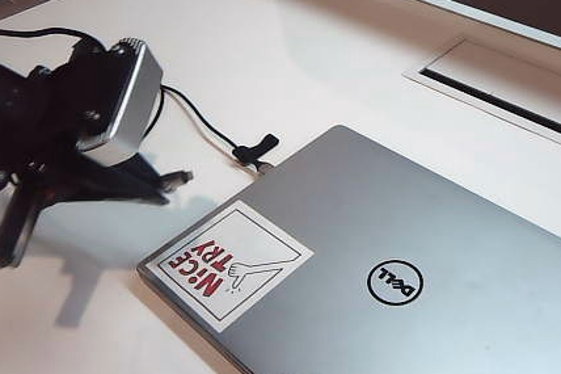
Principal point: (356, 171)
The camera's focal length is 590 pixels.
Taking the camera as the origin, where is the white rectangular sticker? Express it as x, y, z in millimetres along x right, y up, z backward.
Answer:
-97, -70, -448
